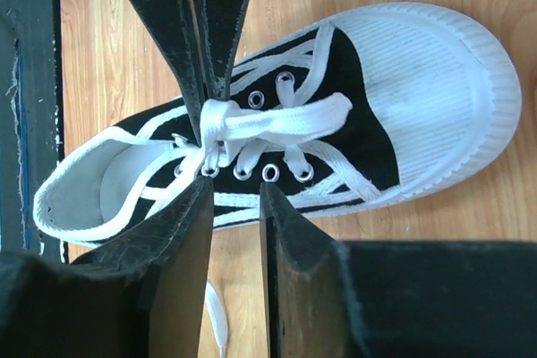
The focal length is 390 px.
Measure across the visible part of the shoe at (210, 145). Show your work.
Real size ≈ 22.8 cm
Edges: (41, 186), (515, 72)
Size in the image = √((515 - 41)² + (186 - 72)²) = 488 px
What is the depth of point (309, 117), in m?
0.126
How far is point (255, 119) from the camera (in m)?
0.129
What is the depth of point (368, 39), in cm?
15.7
